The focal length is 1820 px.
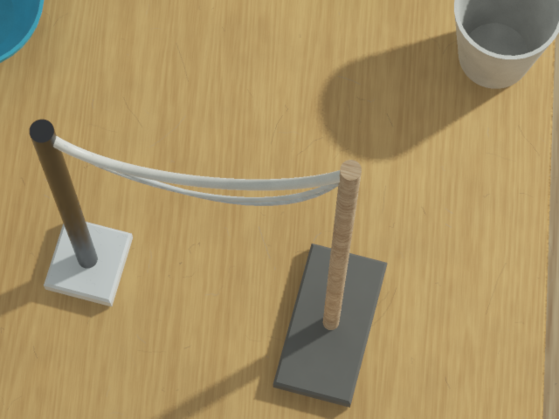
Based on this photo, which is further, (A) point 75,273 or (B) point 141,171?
(A) point 75,273

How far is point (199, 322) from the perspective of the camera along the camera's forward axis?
4.547 feet

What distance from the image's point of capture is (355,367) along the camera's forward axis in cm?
136.1

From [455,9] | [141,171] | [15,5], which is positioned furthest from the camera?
[15,5]

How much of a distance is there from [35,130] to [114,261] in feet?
0.953

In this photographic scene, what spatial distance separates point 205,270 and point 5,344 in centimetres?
16.2

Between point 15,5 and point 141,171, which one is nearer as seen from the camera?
point 141,171

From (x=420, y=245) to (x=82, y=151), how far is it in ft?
1.199

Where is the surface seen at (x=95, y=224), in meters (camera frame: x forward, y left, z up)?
(1.395, 0.141, -0.012)

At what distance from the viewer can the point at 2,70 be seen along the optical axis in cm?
144.6

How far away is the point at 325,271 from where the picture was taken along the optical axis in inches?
54.45

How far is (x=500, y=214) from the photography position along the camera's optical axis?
1.413 metres

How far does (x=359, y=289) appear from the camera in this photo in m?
1.379

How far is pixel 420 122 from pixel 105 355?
30.8cm

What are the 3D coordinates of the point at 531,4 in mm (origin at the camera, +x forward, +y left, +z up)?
(1411, -196, 159)

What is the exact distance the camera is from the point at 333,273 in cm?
121.8

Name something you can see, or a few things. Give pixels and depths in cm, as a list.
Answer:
- cup (503,37): 145.2 cm

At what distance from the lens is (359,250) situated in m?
1.403
